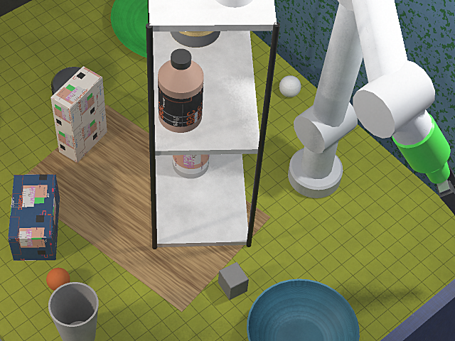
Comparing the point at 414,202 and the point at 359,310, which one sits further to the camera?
the point at 414,202

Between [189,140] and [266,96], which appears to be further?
[189,140]

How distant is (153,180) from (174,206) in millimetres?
221

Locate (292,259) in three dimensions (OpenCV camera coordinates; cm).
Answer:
(11.4, 15.7, 172.8)

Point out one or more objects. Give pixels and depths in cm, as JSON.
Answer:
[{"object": "bottle", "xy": [180, 92], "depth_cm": 143.9}, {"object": "ball", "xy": [57, 278], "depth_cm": 164.2}]

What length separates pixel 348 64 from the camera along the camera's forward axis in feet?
4.99

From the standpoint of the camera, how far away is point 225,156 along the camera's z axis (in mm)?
1835

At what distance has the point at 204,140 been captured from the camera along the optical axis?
1512 millimetres

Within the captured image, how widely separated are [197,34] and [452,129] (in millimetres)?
494

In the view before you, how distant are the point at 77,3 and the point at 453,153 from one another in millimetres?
838

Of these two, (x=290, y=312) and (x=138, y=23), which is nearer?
(x=290, y=312)

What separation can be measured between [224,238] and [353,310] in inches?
10.42

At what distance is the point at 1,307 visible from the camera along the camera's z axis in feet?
5.41

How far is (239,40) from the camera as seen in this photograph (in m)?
1.63

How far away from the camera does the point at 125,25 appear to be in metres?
2.02

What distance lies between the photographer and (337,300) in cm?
164.4

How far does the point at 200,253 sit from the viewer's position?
1726 millimetres

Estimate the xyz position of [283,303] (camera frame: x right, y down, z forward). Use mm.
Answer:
(94, 225, 1659)
